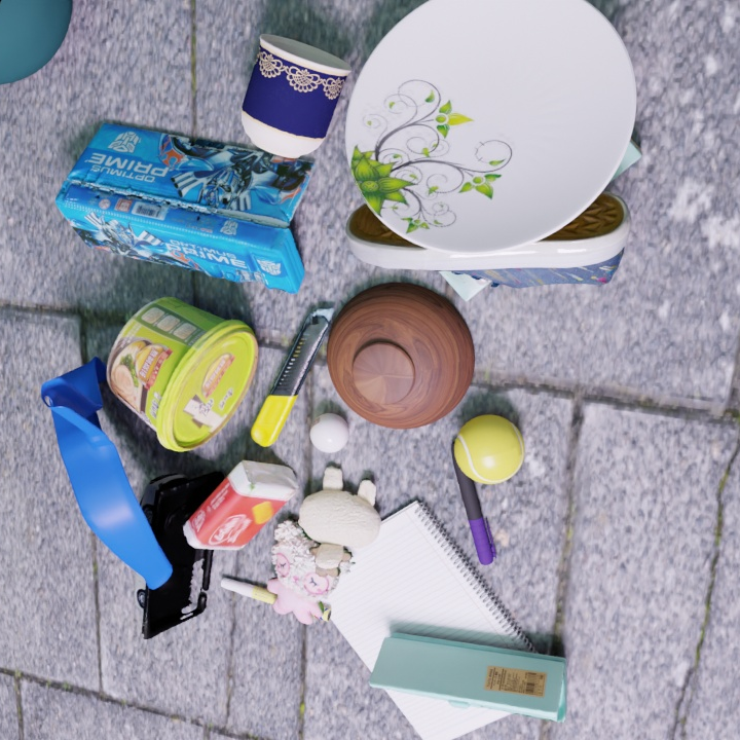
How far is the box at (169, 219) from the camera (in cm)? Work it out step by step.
Edges: (55, 202), (297, 245)
Physical span parallel to the image plane: about 24.5 cm
Span in the image = sqrt((297 - 55)^2 + (245 - 202)^2) = 246 px
Focal length: about 940 px
Distance from the camera = focal length * physical span / span in the image = 940 * 24.5 / 246 = 93.6 cm
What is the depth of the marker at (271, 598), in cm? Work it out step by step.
Edges: (221, 580), (331, 615)
Physical span parallel to the image plane: about 13.0 cm
Span in the image = sqrt((331 - 221)^2 + (615 - 580)^2) = 115 px
Distance from the camera = focal length * physical span / span in the image = 940 * 13.0 / 115 = 106.3 cm
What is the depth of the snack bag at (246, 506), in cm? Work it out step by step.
Edges: (280, 465), (199, 549)
Physical span parallel to the image plane: about 12.4 cm
Span in the image = sqrt((280 - 199)^2 + (549 - 465)^2) = 117 px
Distance from the camera = focal length * physical span / span in the image = 940 * 12.4 / 117 = 99.6 cm
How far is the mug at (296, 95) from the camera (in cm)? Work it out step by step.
Edges: (308, 44), (272, 153)
Physical span parallel to the image plane: about 10.5 cm
Span in the image = sqrt((308 - 272)^2 + (153 - 44)^2) = 115 px
Distance from the camera = focal length * physical span / span in the image = 940 * 10.5 / 115 = 85.8 cm
